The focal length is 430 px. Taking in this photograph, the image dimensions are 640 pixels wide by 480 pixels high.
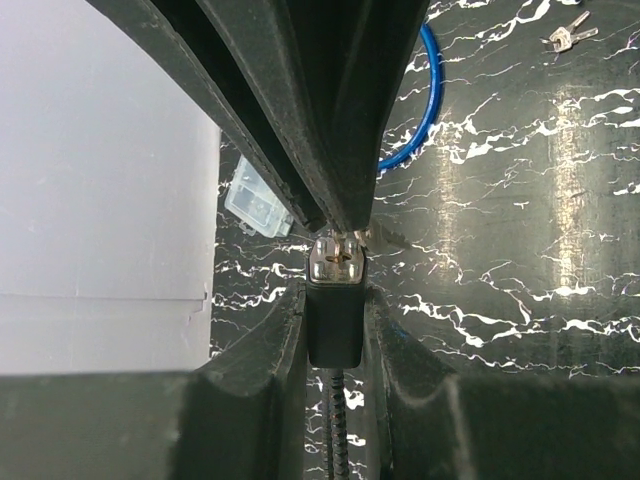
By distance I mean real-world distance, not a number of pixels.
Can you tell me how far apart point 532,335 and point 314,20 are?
437mm

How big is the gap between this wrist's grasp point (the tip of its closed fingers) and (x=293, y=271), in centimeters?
54.0

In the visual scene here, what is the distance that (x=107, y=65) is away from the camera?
0.73 m

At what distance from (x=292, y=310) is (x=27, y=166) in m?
0.68

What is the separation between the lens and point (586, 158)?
0.42 meters

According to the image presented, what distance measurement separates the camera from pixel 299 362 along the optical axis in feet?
0.27

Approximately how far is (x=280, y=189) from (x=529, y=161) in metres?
0.42

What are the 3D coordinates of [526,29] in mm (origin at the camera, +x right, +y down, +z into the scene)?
(231, -235, 470)

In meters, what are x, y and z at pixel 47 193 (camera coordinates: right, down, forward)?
(-0.404, -0.069, 0.660)

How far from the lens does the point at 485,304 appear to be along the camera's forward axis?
0.47 m

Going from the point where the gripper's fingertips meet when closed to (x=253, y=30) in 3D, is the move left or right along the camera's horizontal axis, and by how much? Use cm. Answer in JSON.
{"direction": "left", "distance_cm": 1.8}

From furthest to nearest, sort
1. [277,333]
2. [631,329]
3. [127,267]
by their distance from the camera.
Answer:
[127,267] → [631,329] → [277,333]

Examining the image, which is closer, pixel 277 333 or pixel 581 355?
pixel 277 333

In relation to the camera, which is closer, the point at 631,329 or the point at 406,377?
the point at 406,377

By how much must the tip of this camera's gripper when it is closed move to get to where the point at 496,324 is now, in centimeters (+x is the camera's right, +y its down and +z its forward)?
(18.8, 7.3, 31.3)

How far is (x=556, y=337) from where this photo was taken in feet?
1.38

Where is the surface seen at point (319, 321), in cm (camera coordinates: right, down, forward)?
(0.0, 2.4, 12.6)

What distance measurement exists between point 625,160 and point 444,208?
191 millimetres

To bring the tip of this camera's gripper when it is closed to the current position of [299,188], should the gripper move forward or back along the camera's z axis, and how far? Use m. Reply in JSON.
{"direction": "back", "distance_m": 0.029}

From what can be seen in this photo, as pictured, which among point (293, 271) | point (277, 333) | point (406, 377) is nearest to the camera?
point (406, 377)

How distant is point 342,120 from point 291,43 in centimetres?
2.8

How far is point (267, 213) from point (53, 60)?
0.40 m

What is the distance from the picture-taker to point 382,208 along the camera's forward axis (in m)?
0.58

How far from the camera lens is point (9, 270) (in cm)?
62.1

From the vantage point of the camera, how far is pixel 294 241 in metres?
0.69

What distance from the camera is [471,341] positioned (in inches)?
18.90

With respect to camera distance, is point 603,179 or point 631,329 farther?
point 603,179
